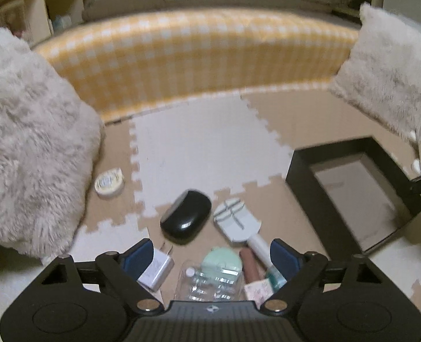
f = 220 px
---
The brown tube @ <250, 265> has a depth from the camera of 9.4 inches.
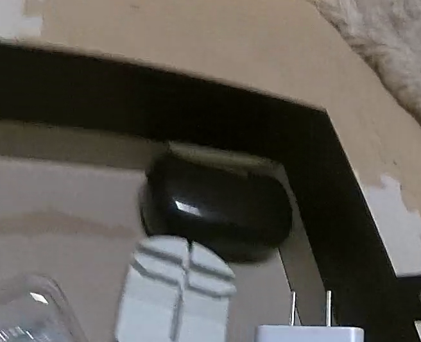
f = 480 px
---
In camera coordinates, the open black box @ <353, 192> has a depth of 8.6 inches.
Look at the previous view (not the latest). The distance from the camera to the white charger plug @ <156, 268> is 9.1 inches.
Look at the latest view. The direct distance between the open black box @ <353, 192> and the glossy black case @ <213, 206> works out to 2.6 inches.
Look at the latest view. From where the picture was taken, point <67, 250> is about 8.2 inches away.
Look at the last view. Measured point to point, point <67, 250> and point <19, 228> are 1.0 inches apart.
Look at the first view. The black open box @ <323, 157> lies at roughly 12.9 inches from the camera.
